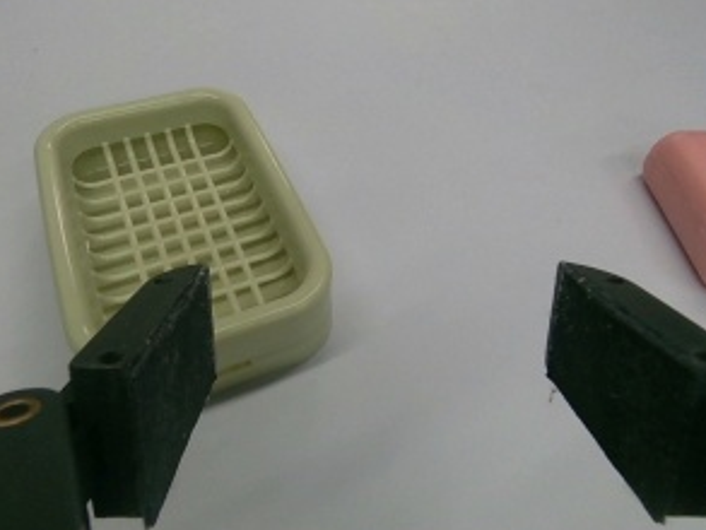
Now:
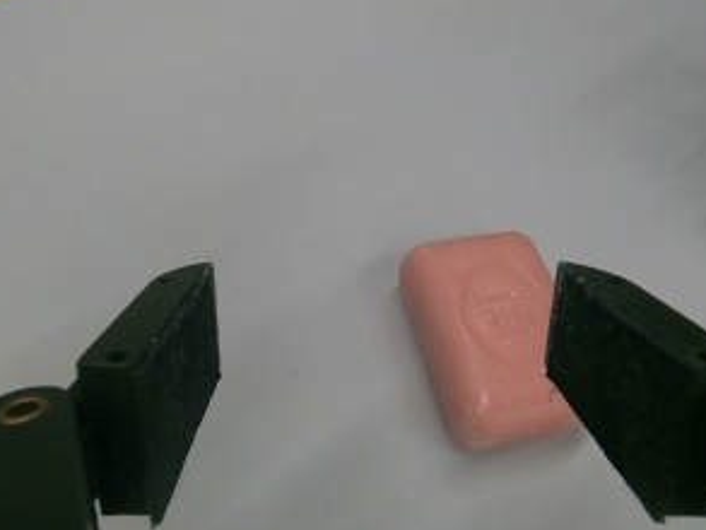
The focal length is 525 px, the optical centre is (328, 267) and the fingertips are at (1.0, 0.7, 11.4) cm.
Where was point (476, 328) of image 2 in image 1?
out of view
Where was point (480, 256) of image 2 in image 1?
out of view
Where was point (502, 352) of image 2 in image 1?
out of view
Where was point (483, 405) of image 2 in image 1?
out of view
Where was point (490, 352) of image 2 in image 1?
out of view
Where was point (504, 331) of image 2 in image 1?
out of view
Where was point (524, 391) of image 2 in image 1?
out of view
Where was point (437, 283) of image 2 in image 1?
[696, 157]
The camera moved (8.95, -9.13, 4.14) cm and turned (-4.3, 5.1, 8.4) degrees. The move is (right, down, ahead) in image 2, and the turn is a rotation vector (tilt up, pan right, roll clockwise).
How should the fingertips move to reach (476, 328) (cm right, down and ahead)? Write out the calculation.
Match in image 1: out of view, so can't triangulate
Depth by eye: about 18.0 cm
Right of the camera = (x - centre x) * depth / focal length = (476 - 328) * 18.0 / 525 = 5.1 cm
Down from the camera = (y - centre y) * depth / focal length = (328 - 267) * 18.0 / 525 = 2.1 cm
From the fingertips = (right, down, depth) - fingertips = (5.1, 2.1, 18.0) - (1.0, 0.7, 11.4) = (4.1, 1.4, 6.6) cm
Is that point where the fingertips would close? no
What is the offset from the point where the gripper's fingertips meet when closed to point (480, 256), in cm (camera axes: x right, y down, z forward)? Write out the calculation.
Match in image 1: out of view, so can't triangulate
Depth by eye: about 19.8 cm
Right of the camera = (x - centre x) * depth / focal length = (480 - 328) * 19.8 / 525 = 5.7 cm
Down from the camera = (y - centre y) * depth / focal length = (256 - 267) * 19.8 / 525 = -0.4 cm
From the fingertips = (right, down, depth) - fingertips = (5.7, -0.4, 19.8) - (1.0, 0.7, 11.4) = (4.7, -1.1, 8.4) cm
Is that point where the fingertips would close? no
